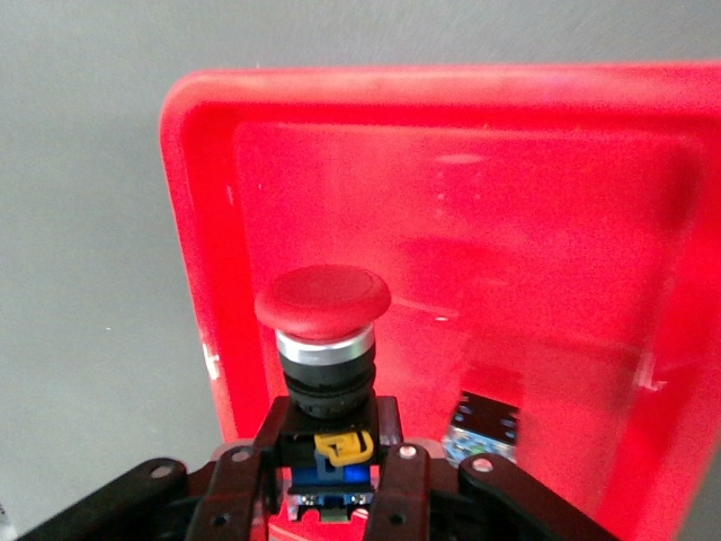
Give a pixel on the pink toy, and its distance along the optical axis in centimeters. pink toy not visible
red button visible? True or false? true
